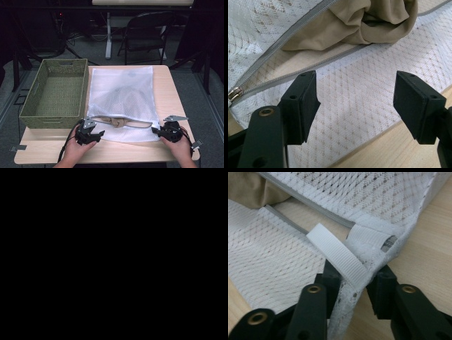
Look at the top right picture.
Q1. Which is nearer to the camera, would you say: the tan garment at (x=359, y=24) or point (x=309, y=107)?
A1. point (x=309, y=107)

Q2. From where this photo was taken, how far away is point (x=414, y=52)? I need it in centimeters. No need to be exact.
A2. 17

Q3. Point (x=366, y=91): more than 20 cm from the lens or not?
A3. no

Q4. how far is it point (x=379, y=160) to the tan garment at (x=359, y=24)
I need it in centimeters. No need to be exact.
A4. 11

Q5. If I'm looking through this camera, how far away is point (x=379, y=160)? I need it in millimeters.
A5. 121

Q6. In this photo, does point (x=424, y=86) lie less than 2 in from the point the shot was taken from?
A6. no

